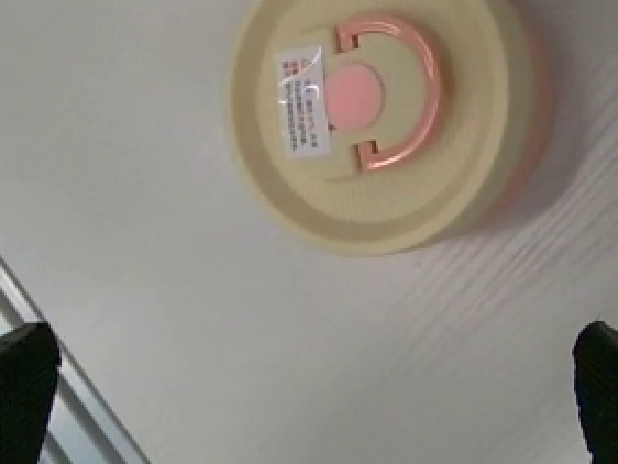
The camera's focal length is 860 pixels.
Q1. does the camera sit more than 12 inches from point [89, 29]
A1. yes

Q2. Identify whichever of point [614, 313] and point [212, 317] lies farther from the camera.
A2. point [212, 317]

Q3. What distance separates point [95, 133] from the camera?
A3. 17.7 inches

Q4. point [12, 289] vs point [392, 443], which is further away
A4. point [12, 289]

